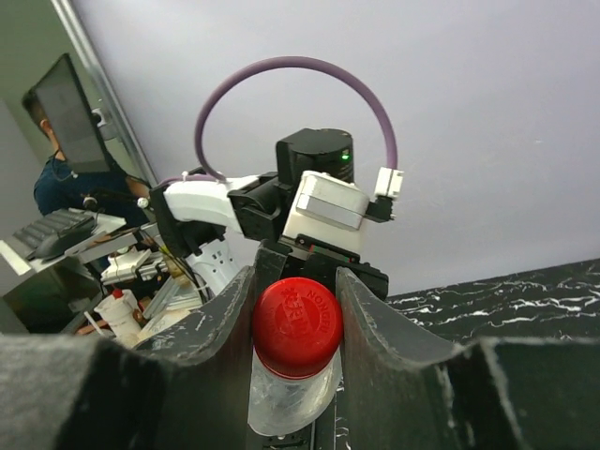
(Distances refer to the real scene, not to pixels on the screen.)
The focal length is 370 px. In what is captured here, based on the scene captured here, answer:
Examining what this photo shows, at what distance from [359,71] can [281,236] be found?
1.846ft

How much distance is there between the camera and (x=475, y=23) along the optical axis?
0.668 metres

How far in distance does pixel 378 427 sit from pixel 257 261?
19.6cm

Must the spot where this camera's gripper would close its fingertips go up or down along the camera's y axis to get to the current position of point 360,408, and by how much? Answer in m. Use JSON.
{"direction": "down", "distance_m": 0.025}

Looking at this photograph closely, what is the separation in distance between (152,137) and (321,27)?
43.3 cm

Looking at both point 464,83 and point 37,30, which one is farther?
point 37,30

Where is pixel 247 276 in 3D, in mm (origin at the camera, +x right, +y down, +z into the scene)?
(-20, 16, 129)

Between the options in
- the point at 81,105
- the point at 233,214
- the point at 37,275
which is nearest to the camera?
the point at 233,214

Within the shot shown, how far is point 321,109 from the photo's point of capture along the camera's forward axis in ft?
2.507

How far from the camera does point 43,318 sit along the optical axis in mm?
2752

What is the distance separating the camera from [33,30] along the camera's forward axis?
2.129m

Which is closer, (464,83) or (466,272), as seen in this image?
(464,83)

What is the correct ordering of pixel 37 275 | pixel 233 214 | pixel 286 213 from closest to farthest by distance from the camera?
pixel 286 213, pixel 233 214, pixel 37 275

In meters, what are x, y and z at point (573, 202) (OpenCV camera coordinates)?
(0.582, -0.056, 0.784)

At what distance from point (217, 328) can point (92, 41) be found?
87.6 cm

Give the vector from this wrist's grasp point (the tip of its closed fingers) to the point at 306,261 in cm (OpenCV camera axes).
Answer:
(0.4, 0.4, 11.5)

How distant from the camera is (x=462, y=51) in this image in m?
0.689

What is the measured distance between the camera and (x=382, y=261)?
35.15 inches

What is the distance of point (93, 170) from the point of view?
2.441 feet

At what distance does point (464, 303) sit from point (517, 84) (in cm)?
45.0

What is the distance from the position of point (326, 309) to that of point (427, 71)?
716 mm

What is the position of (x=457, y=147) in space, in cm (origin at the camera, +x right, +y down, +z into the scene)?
(32.2, -17.0, 76.4)

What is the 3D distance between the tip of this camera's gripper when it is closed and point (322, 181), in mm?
93

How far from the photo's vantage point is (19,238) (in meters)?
0.845

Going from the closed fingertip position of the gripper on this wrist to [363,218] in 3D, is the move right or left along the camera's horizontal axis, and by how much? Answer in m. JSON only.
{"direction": "right", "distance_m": 0.041}

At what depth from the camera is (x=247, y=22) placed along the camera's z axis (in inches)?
27.75

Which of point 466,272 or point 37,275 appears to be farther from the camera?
point 37,275
